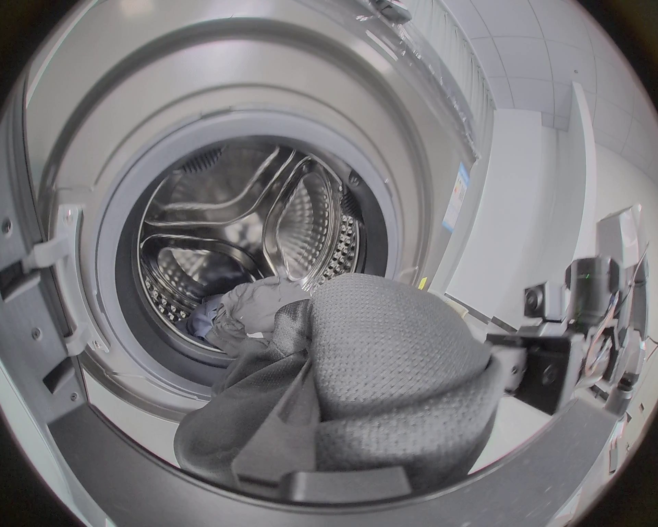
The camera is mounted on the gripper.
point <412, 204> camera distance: 21 centimetres
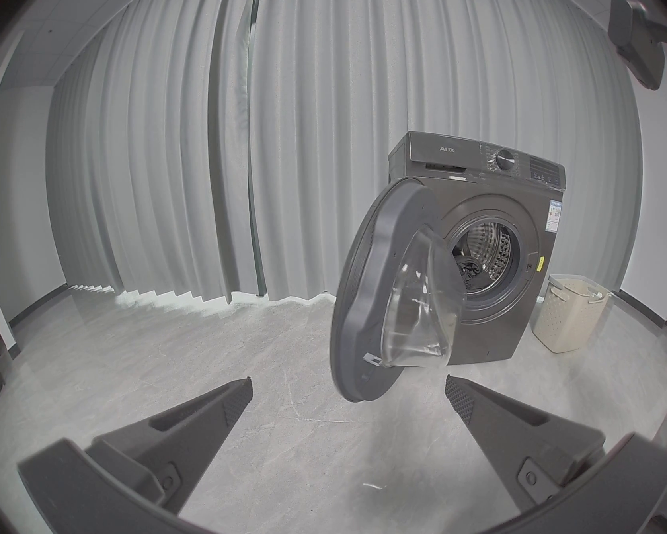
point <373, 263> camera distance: 25 centimetres
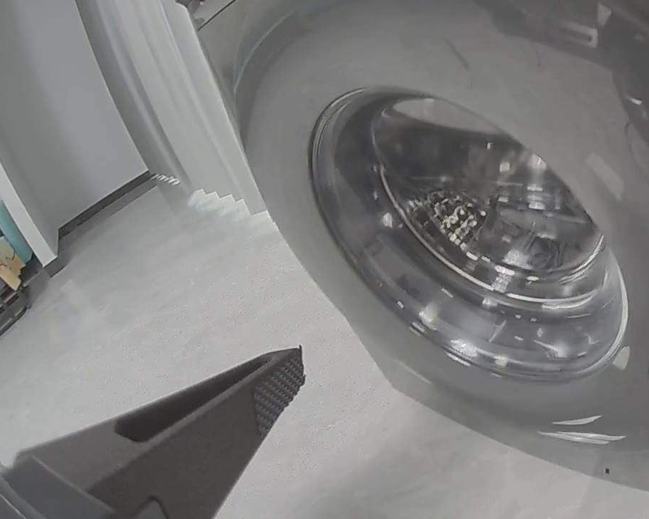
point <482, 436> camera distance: 61 centimetres
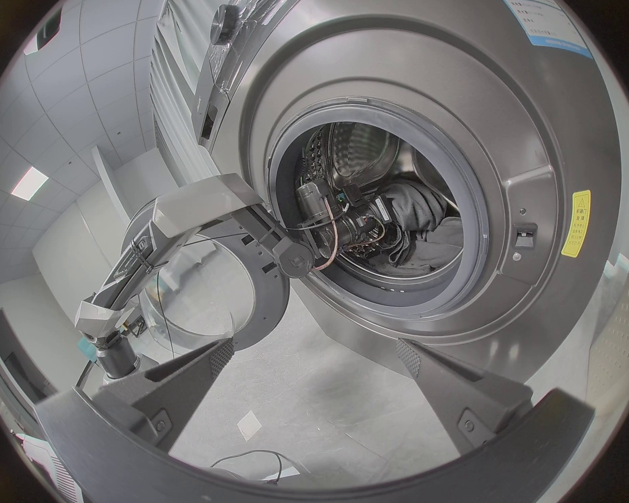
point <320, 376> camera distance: 52 centimetres
